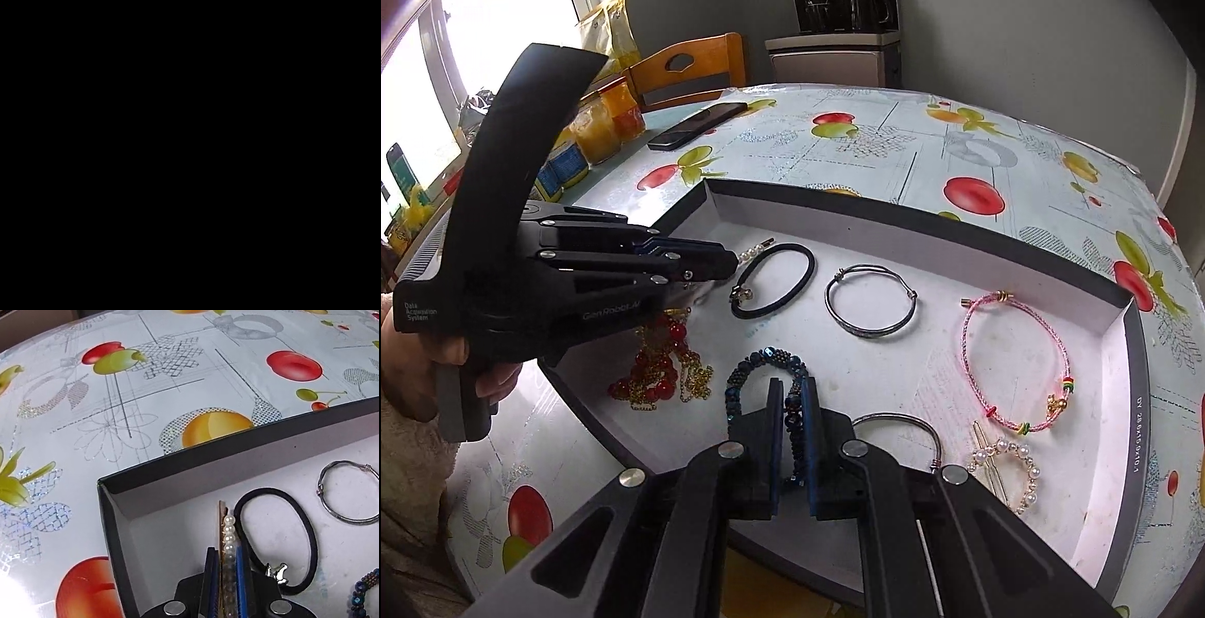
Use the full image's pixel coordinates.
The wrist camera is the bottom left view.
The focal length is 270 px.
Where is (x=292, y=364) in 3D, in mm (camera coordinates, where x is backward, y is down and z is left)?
(-242, -101, -99)

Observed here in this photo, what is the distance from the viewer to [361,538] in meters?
0.125

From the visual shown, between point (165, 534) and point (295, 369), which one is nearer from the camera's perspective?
point (165, 534)

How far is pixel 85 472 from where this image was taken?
0.181m

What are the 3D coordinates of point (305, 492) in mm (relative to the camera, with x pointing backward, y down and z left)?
(-148, 17, -69)

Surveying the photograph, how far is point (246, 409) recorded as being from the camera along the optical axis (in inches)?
8.00

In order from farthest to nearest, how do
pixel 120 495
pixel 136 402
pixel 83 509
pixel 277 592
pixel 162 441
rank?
1. pixel 136 402
2. pixel 162 441
3. pixel 83 509
4. pixel 120 495
5. pixel 277 592

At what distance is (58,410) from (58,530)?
12.7 cm

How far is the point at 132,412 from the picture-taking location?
8.42 inches

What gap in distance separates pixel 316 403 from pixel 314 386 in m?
0.027

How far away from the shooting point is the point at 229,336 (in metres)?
0.287

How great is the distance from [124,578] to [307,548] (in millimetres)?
94

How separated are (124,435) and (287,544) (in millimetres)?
137

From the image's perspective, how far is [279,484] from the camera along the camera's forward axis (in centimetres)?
15.3

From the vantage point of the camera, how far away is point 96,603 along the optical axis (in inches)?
4.91

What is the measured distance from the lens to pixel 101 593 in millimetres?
128

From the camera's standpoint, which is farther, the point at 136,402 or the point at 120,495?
the point at 136,402
